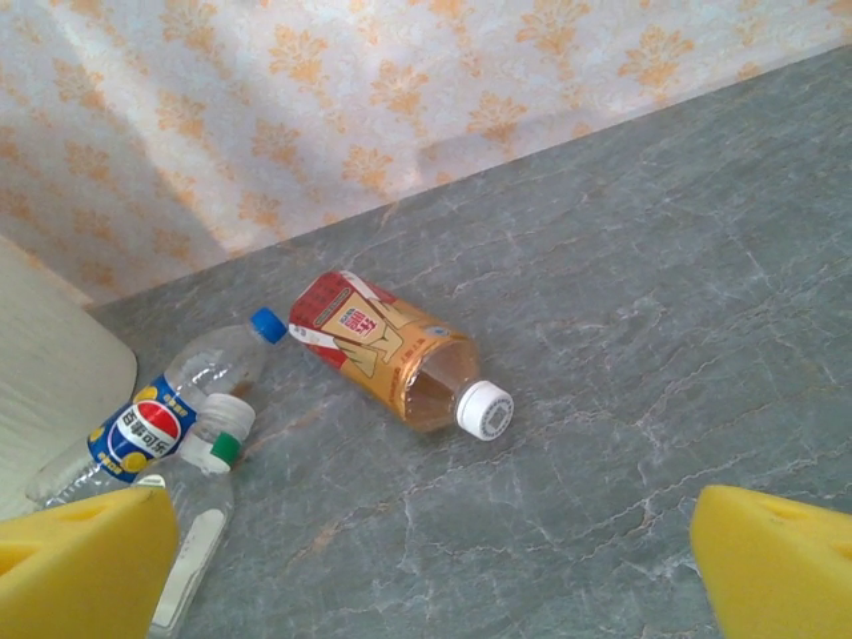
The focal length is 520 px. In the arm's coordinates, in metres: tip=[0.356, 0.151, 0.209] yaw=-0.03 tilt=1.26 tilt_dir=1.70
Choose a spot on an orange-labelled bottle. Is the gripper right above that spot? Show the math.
Orange-labelled bottle: at (413, 360)
Where the gripper would land: below the image
Gap right in the image ≈ -0.074 m
Gap up in the image ≈ 0.151 m
Image right, in the arm's axes = (cos(yaw), sin(yaw)) = (cos(-0.03), sin(-0.03)) = (1.000, -0.030)
Image up, in the arm's axes = (-sin(yaw), cos(yaw)) = (0.030, 1.000)
Move = gap right × image right + gap up × image up = -0.074 × (1.000, -0.030) + 0.151 × (0.030, 1.000) = (-0.069, 0.153) m
New position = tip + move = (0.356, 0.151) + (-0.069, 0.153) = (0.287, 0.304) m
Distance to move = √((-0.069)² + 0.153²) = 0.168 m
Lined up (within 0.02 m)? 0.168 ≥ 0.02, so no
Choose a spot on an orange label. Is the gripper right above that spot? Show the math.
Orange label: at (365, 332)
Where the gripper would land: below the image
Gap right in the image ≈ -0.108 m
Gap up in the image ≈ 0.184 m
Image right, in the arm's axes = (cos(yaw), sin(yaw)) = (cos(-0.03), sin(-0.03)) = (1.000, -0.030)
Image up, in the arm's axes = (-sin(yaw), cos(yaw)) = (0.030, 1.000)
Move = gap right × image right + gap up × image up = -0.108 × (1.000, -0.030) + 0.184 × (0.030, 1.000) = (-0.102, 0.187) m
New position = tip + move = (0.356, 0.151) + (-0.102, 0.187) = (0.254, 0.338) m
Distance to move = √((-0.102)² + 0.187²) = 0.213 m
Lined up (within 0.02 m)? 0.213 ≥ 0.02, so no
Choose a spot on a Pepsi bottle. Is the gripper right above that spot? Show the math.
Pepsi bottle: at (222, 360)
Where the gripper would land: below the image
Gap right in the image ≈ -0.251 m
Gap up in the image ≈ 0.220 m
Image right, in the arm's axes = (cos(yaw), sin(yaw)) = (cos(-0.03), sin(-0.03)) = (1.000, -0.030)
Image up, in the arm's axes = (-sin(yaw), cos(yaw)) = (0.030, 1.000)
Move = gap right × image right + gap up × image up = -0.251 × (1.000, -0.030) + 0.220 × (0.030, 1.000) = (-0.244, 0.228) m
New position = tip + move = (0.356, 0.151) + (-0.244, 0.228) = (0.112, 0.379) m
Distance to move = √((-0.244)² + 0.228²) = 0.334 m
Lined up (within 0.02 m)? 0.334 ≥ 0.02, so no
